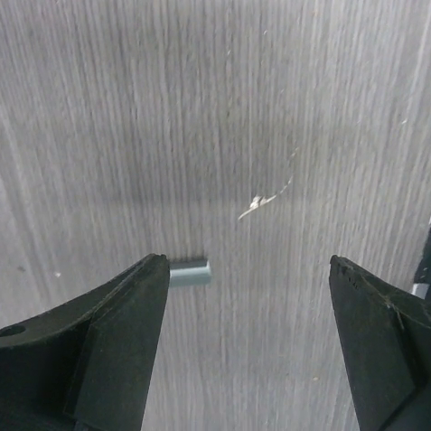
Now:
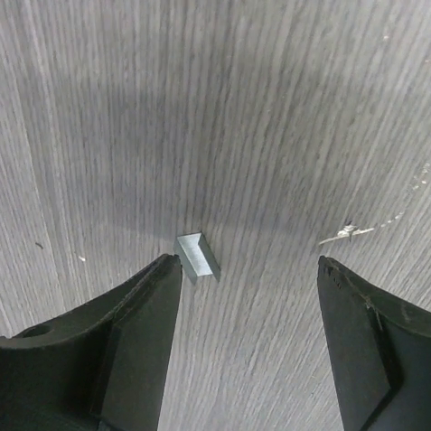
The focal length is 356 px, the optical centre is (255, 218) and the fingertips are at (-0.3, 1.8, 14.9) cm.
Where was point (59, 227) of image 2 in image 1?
[34, 248]
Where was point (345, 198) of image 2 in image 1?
[245, 174]
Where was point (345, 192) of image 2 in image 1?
[243, 170]
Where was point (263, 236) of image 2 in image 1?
[194, 221]
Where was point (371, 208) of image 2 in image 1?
[267, 178]
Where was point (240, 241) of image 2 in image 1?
[177, 228]
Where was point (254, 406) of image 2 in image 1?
[240, 402]
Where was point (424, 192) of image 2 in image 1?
[301, 157]
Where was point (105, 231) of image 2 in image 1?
[71, 244]
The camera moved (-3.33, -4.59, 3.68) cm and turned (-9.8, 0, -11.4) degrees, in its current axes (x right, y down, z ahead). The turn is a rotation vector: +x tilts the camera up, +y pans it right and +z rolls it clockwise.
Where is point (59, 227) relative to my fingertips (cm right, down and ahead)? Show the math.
Same point in image 1: (34, 248)
Lens distortion: small
Corrected for the turn = (34, 248) rotated by (9.8, 0, 11.4) degrees = (36, 142)
Parallax in y = 142 - 227 = -85 px
Pixels from centre = 142 - 218 = -76 px
Depth = (focal length × move down - pixels from centre × move ahead) / parallax = (356 × (-4.59) - (-76) × 3.68) / (-85) = (-1634.04 - (-279.68)) / (-85) = -1354.36 / (-85) = 15.9 cm
Right of the camera = (x - centre x) × depth / focal length = (59 - 255) × 15.9 / 356 = -8.8 cm
Down from the camera = (y - centre y) × depth / focal length = (227 - 218) × 15.9 / 356 = 0.4 cm
From the fingertips = (right, down, depth) - fingertips = (-8.8, 0.4, 15.9) - (-0.3, 1.8, 14.9) = (-8.5, -1.4, 1.0) cm
Would closing now pinch that exact spot? no
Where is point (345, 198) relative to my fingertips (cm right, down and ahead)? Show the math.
Same point in image 1: (245, 174)
Lens distortion: small
Corrected for the turn = (245, 174) rotated by (9.8, 0, 11.4) degrees = (260, 109)
Parallax in y = 109 - 198 = -89 px
Pixels from centre = 109 - 218 = -109 px
Depth = (focal length × move down - pixels from centre × move ahead) / parallax = (356 × (-4.59) - (-109) × 3.68) / (-89) = (-1634.04 - (-401.12)) / (-89) = -1232.92 / (-89) = 13.9 cm
Right of the camera = (x - centre x) × depth / focal length = (345 - 255) × 13.9 / 356 = 3.5 cm
Down from the camera = (y - centre y) × depth / focal length = (198 - 218) × 13.9 / 356 = -0.8 cm
From the fingertips = (right, down, depth) - fingertips = (3.5, -0.8, 13.9) - (-0.3, 1.8, 14.9) = (3.8, -2.6, -1.0) cm
Would closing now pinch that exact spot? no
